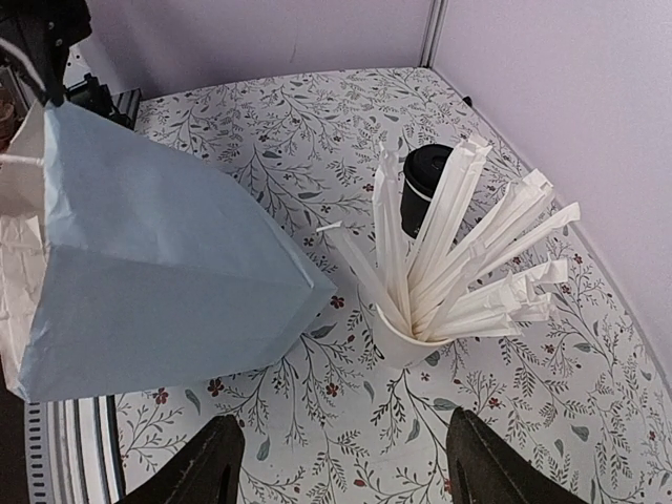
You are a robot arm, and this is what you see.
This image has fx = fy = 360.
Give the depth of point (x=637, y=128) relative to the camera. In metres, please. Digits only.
0.376
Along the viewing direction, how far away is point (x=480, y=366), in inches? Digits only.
14.8
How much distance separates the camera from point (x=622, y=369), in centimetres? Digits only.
37.2
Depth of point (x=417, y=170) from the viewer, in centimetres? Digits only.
39.0
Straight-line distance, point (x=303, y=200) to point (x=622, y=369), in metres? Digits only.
0.523
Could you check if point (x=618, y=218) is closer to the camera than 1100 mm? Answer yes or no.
Yes
